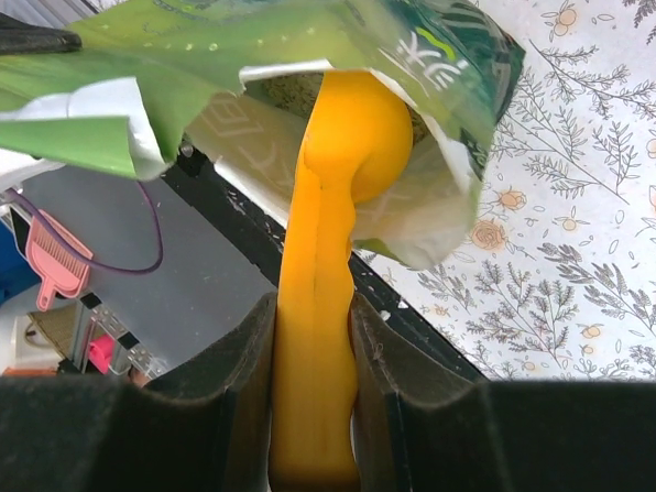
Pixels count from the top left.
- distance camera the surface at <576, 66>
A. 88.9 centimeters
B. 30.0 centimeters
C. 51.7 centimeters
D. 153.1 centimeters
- B. 30.0 centimeters
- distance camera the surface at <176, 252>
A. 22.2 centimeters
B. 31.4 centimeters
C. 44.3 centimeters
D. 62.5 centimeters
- D. 62.5 centimeters
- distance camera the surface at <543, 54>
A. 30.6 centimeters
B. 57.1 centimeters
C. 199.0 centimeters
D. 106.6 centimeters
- A. 30.6 centimeters
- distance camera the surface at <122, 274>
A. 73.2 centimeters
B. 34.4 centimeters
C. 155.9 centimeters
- A. 73.2 centimeters
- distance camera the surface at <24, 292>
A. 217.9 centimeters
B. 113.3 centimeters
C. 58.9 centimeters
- A. 217.9 centimeters
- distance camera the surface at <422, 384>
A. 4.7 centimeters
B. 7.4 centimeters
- B. 7.4 centimeters
